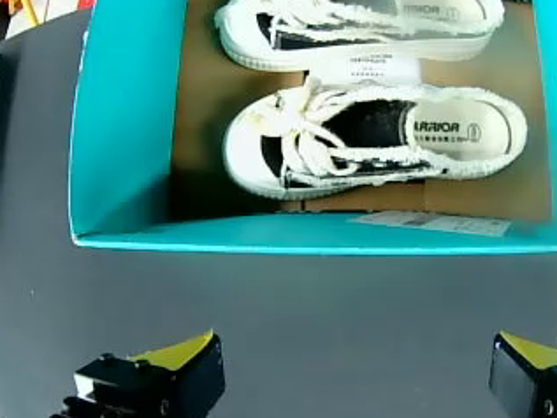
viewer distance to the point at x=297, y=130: 10.6 inches
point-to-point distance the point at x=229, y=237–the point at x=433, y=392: 10.8 inches
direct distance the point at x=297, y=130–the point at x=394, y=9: 4.7 inches
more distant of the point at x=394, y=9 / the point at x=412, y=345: The point at x=412, y=345
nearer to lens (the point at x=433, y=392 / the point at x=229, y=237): The point at x=229, y=237
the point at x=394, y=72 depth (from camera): 12.9 inches
